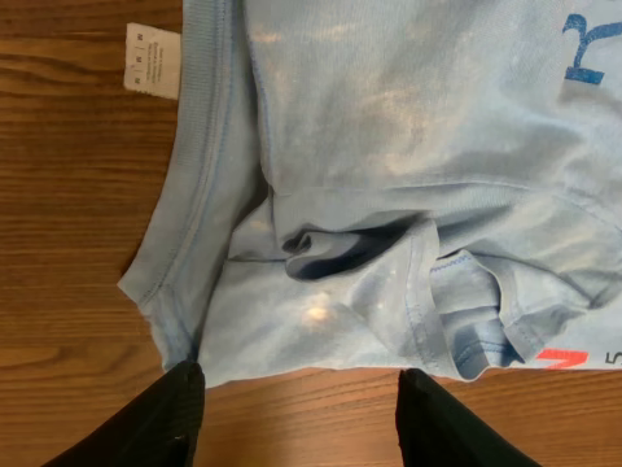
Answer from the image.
Question: How far are the spot at x=331, y=388 and the spot at x=372, y=436 from each other? Report lengths in inches. Format: JSON
Answer: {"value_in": 2.3}

Question: the depth at the spot at x=502, y=74? Report lengths in inches. Format: JSON
Answer: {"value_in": 7.4}

Question: The spot at x=376, y=274 is how far from the spot at x=227, y=276? Report lengths in inches. Format: JSON
Answer: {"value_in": 3.1}

